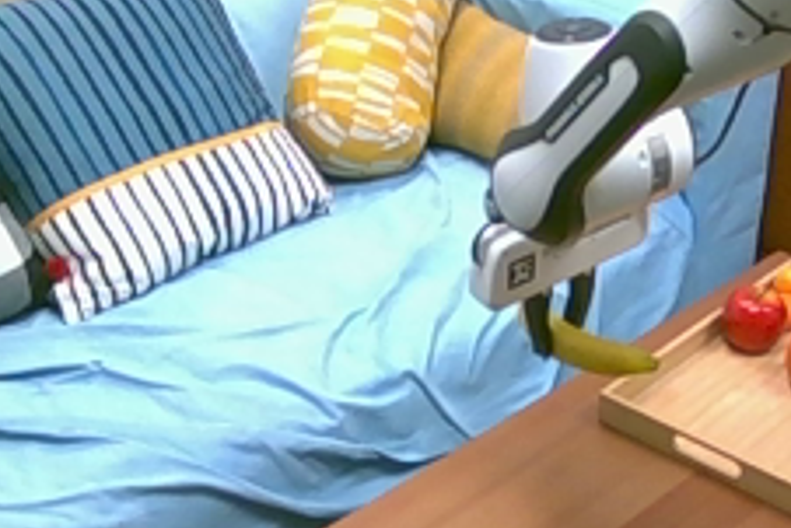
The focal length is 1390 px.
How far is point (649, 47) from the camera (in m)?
0.975
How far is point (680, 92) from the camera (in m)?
0.987
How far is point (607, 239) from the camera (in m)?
1.334
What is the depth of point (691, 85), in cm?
98.3
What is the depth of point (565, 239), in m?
1.114
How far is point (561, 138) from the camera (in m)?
1.060
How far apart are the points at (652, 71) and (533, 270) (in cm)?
33.6
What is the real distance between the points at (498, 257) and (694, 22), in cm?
34.5
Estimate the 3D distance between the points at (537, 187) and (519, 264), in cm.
18.8
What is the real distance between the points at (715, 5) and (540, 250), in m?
0.375
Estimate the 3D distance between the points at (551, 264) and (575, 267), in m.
0.035
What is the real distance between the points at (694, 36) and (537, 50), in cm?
23.0
